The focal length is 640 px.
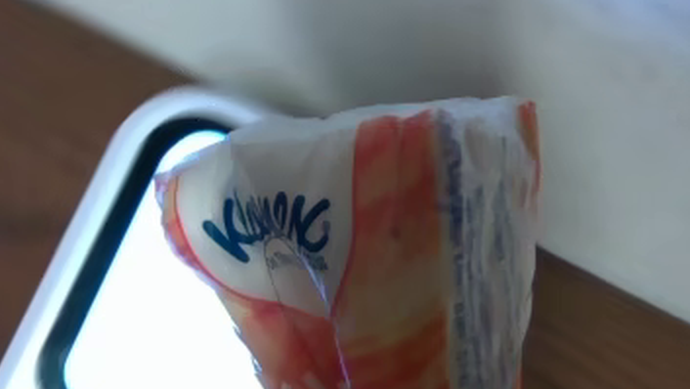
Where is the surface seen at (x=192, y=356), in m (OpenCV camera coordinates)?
(-0.038, 0.041, 0.163)

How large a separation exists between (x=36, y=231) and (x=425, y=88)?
0.146 meters

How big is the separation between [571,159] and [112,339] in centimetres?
15.9

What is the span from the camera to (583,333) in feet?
0.945

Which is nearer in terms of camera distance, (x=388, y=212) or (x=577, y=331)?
(x=388, y=212)

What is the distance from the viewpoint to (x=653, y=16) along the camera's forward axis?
0.534 ft

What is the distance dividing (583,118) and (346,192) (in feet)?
0.515

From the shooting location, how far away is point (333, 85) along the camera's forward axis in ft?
0.771

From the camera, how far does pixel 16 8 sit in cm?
26.7

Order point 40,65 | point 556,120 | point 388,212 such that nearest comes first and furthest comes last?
point 388,212 → point 556,120 → point 40,65

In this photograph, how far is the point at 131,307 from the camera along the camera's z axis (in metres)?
0.162

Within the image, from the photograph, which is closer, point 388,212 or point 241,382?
point 388,212

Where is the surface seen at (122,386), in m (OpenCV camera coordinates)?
(-0.054, 0.047, 0.159)

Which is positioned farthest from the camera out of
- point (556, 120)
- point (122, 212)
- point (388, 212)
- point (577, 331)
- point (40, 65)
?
point (577, 331)

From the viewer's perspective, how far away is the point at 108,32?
0.892ft

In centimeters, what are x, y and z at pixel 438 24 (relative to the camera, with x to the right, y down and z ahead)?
(2.9, -5.2, 19.4)

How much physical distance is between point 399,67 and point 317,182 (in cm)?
15.1

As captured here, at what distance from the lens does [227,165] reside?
0.266ft

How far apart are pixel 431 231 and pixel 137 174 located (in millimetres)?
117

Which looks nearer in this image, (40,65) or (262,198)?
(262,198)

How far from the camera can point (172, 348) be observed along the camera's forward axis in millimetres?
163

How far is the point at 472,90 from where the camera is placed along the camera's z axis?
21.1cm

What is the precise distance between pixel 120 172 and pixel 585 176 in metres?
0.158
